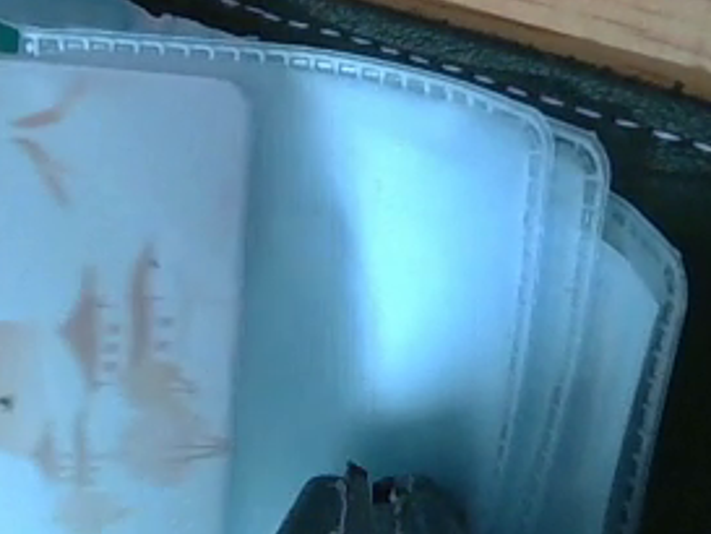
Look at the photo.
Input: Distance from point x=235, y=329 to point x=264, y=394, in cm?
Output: Close to 0.6 centimeters.
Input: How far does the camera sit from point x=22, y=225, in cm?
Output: It's about 9.0 centimeters away.
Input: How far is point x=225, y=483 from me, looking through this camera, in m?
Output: Estimated at 0.096 meters.
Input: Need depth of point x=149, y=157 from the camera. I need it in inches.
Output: Somewhere near 3.4 inches.
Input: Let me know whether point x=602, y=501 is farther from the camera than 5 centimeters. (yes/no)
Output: Yes.
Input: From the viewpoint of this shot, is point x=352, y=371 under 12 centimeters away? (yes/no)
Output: Yes.
